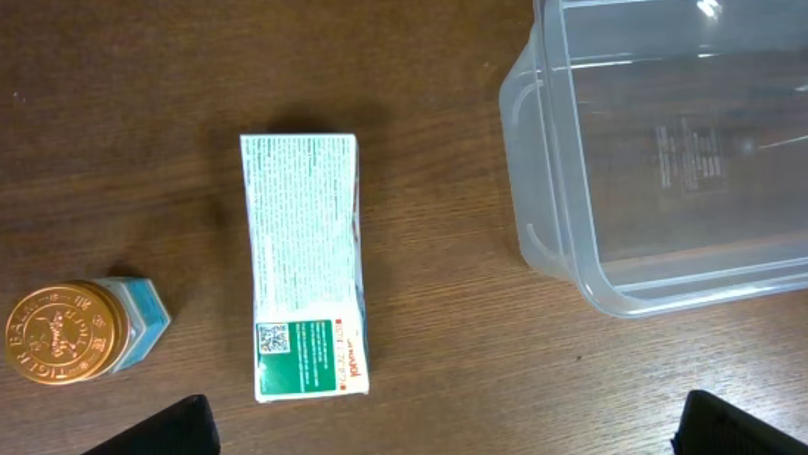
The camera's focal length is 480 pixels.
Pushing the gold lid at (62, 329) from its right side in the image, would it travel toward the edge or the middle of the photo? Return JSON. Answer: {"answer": "the edge"}
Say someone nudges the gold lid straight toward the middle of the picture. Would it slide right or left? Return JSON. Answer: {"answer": "right"}
